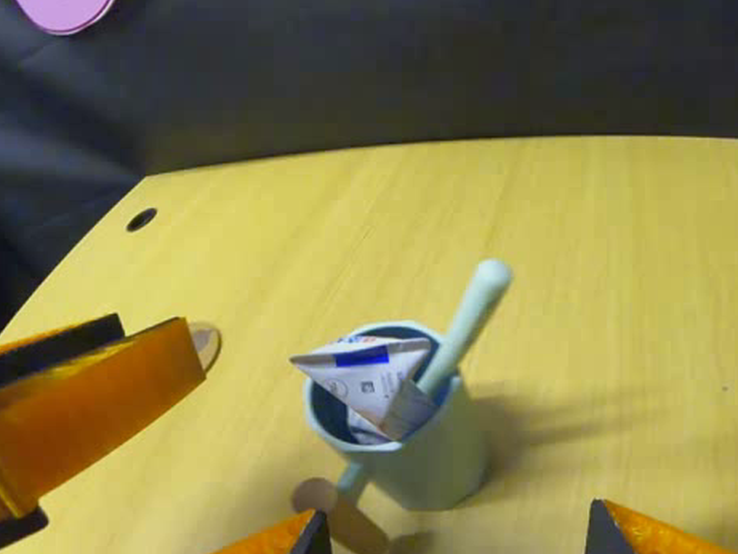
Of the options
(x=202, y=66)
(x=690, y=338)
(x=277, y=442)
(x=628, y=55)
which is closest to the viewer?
(x=690, y=338)

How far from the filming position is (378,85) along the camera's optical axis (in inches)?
22.27

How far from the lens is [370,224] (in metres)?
0.524

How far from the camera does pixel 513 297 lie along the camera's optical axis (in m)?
0.385

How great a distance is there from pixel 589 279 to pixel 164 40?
0.597m

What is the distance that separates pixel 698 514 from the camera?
0.207m

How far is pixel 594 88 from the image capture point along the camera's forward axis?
47.4cm

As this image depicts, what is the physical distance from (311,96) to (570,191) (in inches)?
13.56

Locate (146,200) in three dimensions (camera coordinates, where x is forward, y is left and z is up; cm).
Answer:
(78.8, 37.2, 14.4)

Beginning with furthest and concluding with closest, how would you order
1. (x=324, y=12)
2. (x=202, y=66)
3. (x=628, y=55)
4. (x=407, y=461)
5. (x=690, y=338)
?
(x=202, y=66) → (x=324, y=12) → (x=628, y=55) → (x=690, y=338) → (x=407, y=461)

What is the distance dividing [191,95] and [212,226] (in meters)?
0.211

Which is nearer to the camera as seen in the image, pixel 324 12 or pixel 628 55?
pixel 628 55

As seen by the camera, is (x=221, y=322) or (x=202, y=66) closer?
(x=221, y=322)

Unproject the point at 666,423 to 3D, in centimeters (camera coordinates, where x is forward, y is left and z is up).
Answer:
(25.8, -17.5, -9.9)

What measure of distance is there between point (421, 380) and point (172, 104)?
0.624m

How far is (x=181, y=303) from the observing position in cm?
52.7

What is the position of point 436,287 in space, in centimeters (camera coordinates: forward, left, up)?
(42.3, -5.5, -1.0)

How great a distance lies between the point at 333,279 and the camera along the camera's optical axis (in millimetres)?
474

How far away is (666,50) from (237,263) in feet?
1.694

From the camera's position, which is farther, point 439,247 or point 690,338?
point 439,247

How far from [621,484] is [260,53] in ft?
2.030

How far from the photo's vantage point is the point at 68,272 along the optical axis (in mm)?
701

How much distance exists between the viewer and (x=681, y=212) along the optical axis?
0.389 meters
